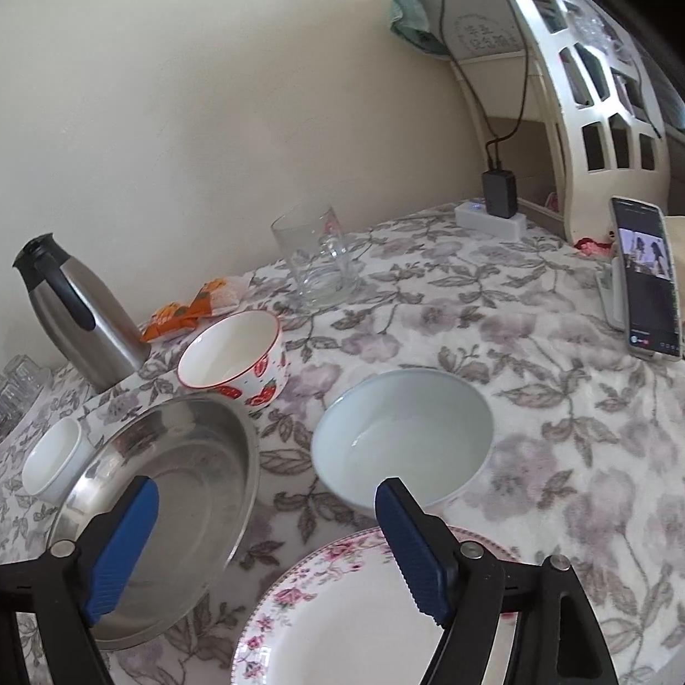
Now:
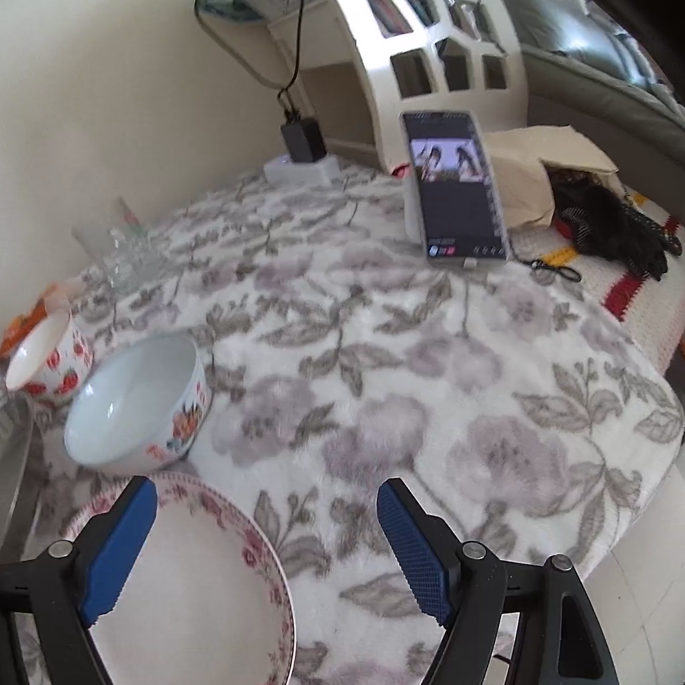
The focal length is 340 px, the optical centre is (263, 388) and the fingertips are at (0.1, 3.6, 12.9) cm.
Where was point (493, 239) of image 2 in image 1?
[673, 336]
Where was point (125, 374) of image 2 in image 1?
[370, 403]
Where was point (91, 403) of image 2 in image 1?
[337, 428]
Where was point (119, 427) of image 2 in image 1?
[368, 459]
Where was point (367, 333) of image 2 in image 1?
[591, 408]
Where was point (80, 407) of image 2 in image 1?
[326, 429]
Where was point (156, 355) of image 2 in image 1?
[419, 391]
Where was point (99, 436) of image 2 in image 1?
[342, 466]
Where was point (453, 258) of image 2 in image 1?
[646, 349]
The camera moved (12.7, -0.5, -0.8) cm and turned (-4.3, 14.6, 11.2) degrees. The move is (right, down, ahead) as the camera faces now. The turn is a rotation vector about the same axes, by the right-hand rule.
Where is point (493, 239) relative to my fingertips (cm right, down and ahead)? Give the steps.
Same point in image 1: (673, 336)
Lens distortion: too large to triangulate
Estimated depth ≈ 21.1 cm
Right of the camera ≈ 18.8 cm
Down from the camera ≈ -12.2 cm
Offset = (right, down, depth) - fingertips = (18.8, -12.2, 21.1) - (0.1, 3.6, 12.9) = (18.7, -15.8, 8.2) cm
Between the fingers? no
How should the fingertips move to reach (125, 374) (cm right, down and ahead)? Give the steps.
Same point in image 1: (370, 403)
Lens distortion: too large to triangulate
Estimated depth ≈ 25.2 cm
Right of the camera ≈ -10.9 cm
Down from the camera ≈ -1.1 cm
Offset = (right, down, depth) - fingertips = (-10.9, -1.1, 25.2) - (0.1, 3.6, 12.9) = (-11.0, -4.7, 12.3) cm
Between the fingers? no
